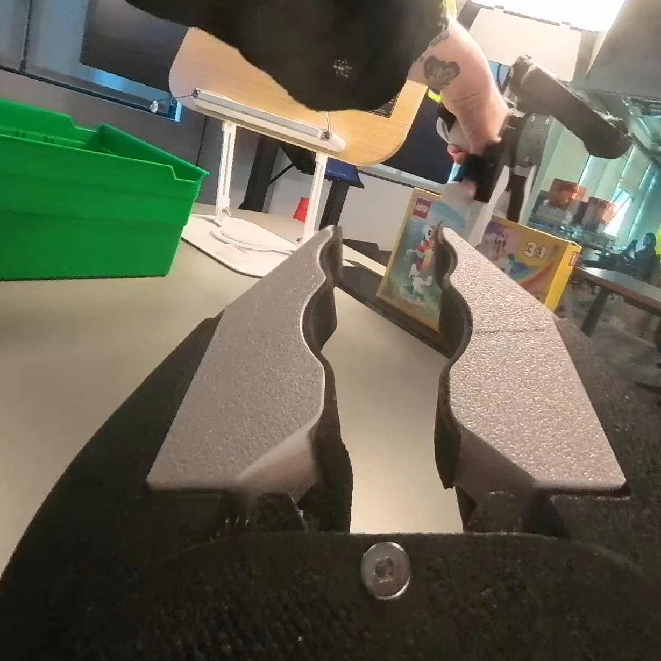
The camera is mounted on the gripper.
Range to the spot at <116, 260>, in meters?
Looks like 0.379 m.
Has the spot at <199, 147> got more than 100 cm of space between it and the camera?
yes
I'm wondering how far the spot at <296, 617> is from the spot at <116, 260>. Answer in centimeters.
Around 37.9 cm.
